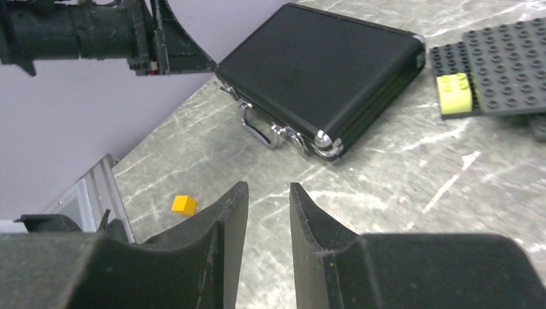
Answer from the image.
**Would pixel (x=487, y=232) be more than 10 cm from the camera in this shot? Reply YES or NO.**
YES

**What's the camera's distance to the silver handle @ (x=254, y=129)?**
Roughly 47.7 cm

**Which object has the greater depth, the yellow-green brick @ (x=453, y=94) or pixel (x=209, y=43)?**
Pixel (x=209, y=43)

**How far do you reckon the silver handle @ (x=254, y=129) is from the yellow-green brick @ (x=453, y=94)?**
Roughly 29.2 cm

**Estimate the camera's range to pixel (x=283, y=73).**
Roughly 43.2 cm

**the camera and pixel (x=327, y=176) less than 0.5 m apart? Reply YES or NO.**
YES

